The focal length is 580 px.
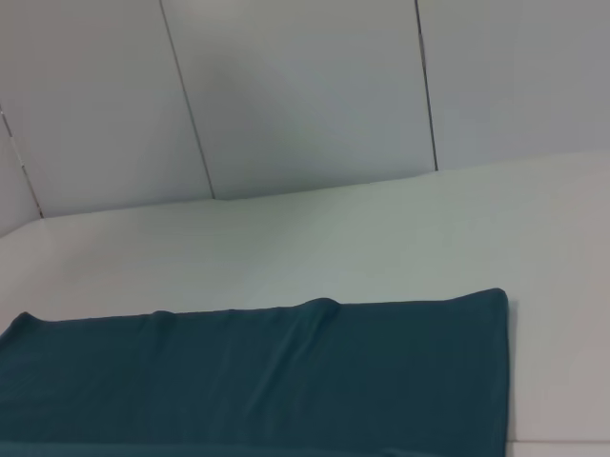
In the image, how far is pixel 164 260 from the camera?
0.786m

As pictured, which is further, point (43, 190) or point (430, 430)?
point (43, 190)

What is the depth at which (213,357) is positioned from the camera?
515mm

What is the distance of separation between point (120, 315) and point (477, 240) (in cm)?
40.4

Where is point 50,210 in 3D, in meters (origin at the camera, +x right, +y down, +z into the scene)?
(-0.510, -0.039, 1.145)

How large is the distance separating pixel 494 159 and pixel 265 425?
603mm

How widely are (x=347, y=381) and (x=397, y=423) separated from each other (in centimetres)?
6.5

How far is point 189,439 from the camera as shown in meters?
0.415

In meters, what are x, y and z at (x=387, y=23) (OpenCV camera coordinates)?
(0.107, -0.288, 0.807)

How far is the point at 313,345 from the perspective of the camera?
500 mm

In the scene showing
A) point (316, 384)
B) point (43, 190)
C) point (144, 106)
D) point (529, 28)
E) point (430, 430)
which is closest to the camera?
point (430, 430)

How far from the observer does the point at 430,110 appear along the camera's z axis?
853mm

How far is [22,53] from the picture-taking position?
1.005m

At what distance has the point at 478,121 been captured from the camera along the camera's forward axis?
846 mm

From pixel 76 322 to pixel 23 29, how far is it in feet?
1.952

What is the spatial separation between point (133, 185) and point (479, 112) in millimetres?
609

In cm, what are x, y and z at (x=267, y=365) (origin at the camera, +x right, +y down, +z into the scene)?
(-3.6, 11.3, 48.5)

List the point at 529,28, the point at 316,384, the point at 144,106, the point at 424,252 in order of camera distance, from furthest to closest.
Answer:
the point at 144,106
the point at 529,28
the point at 424,252
the point at 316,384

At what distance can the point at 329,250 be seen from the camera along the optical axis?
69.7cm

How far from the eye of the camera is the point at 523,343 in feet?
1.454

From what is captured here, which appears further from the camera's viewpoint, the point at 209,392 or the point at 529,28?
the point at 529,28

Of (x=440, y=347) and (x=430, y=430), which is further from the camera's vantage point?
(x=440, y=347)

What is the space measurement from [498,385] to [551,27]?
21.67 inches
